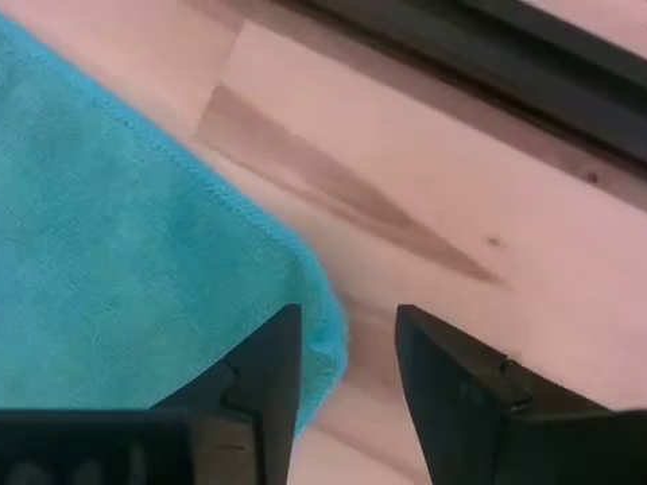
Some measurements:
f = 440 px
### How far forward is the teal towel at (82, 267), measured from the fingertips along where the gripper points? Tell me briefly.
3.3 cm ahead.

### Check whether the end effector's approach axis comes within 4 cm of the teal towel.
No

